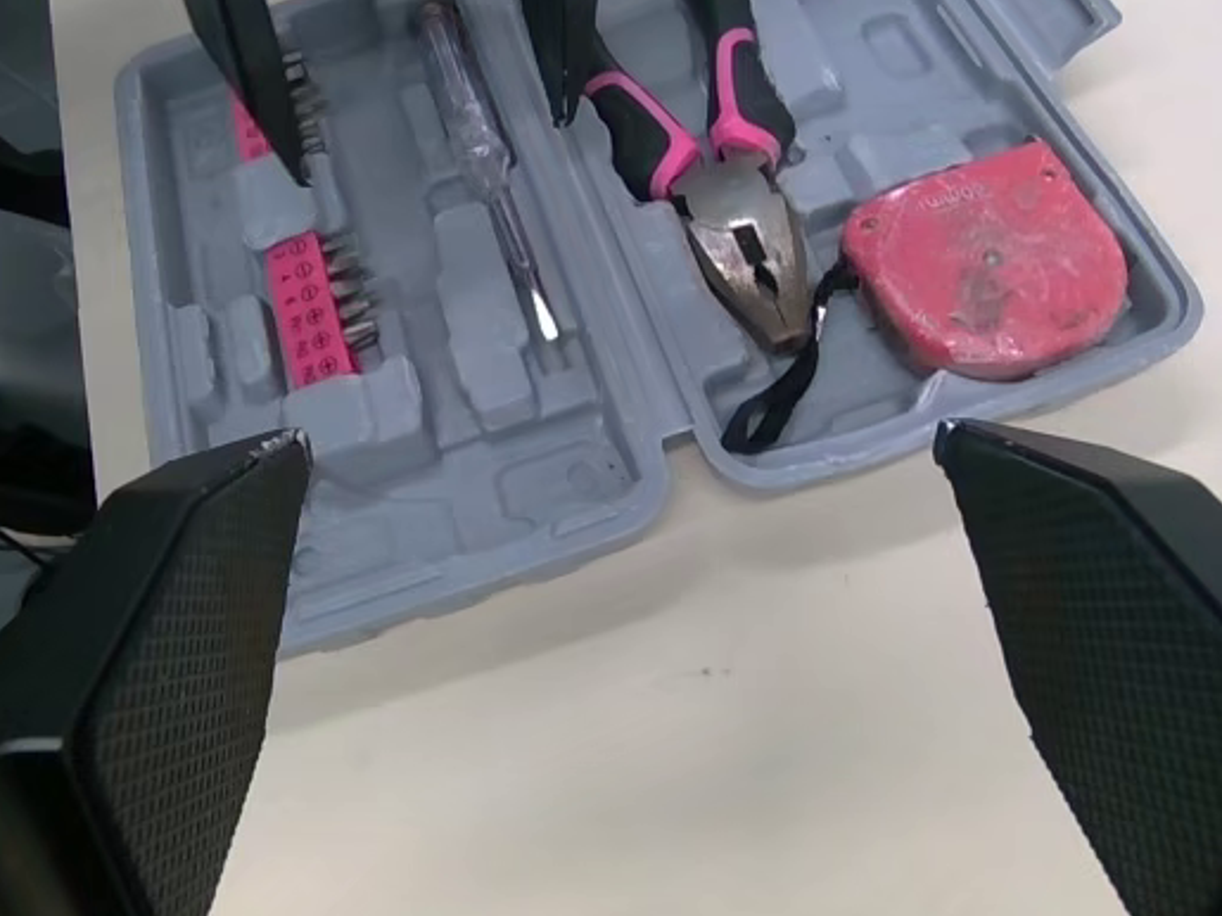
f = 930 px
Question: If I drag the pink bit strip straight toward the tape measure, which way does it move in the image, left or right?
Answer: right

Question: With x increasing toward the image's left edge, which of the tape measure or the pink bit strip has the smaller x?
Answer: the tape measure

